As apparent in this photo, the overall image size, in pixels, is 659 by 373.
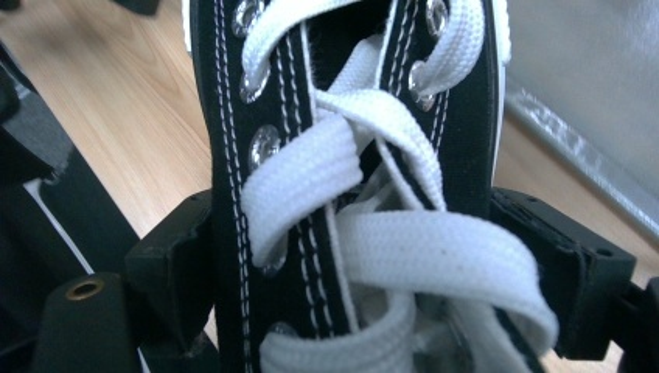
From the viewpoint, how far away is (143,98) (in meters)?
0.299

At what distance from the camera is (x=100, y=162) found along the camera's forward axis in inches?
11.48

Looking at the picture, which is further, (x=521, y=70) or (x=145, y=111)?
(x=145, y=111)

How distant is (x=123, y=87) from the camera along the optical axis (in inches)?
11.95

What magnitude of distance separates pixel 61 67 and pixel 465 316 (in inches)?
15.86

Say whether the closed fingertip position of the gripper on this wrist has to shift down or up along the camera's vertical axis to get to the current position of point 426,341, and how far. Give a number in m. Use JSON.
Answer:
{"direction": "down", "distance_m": 0.020}

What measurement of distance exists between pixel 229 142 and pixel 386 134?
30 mm

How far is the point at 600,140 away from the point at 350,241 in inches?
10.71

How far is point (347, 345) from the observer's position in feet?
0.168

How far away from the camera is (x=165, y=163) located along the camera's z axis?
283 mm

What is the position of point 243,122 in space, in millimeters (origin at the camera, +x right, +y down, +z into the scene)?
(-16, -12, 63)

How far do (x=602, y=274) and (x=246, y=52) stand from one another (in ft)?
0.257

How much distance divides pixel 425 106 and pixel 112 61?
1.129ft

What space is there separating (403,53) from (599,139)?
0.257 m

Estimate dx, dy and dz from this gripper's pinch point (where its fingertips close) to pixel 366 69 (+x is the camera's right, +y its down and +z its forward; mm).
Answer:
(-1, -32, -40)

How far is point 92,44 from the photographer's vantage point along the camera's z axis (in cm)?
31.8

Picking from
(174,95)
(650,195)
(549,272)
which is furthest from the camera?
(174,95)

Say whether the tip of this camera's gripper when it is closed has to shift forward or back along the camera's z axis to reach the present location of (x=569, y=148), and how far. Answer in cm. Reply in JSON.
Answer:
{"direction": "forward", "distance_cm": 12.9}

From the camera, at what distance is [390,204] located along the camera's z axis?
6.2cm

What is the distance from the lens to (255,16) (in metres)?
0.061

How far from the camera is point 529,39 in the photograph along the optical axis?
26.4 cm

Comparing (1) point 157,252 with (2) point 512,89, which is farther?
(2) point 512,89

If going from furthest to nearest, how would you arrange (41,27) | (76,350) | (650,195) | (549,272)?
(41,27), (650,195), (549,272), (76,350)

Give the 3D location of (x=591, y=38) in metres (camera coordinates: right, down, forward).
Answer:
(0.202, -0.114, 0.259)

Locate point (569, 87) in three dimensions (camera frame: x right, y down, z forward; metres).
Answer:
(0.182, -0.074, 0.253)

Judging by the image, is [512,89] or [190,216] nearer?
[190,216]

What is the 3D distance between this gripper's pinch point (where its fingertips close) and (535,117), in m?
0.207
